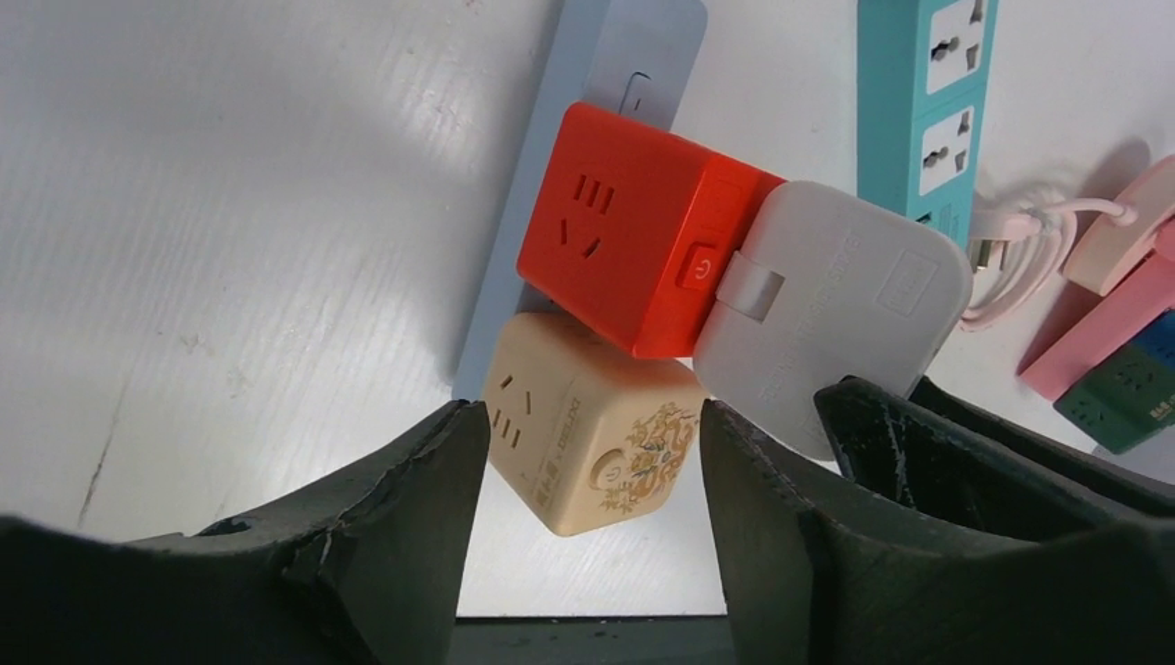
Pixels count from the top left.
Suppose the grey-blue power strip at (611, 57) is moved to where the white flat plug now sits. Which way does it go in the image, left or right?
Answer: Right
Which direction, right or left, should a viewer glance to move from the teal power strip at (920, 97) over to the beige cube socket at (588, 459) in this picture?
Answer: Left
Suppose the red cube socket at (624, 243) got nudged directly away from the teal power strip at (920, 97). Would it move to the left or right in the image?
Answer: Left
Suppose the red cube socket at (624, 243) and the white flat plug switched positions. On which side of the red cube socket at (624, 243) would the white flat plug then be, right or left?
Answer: Left
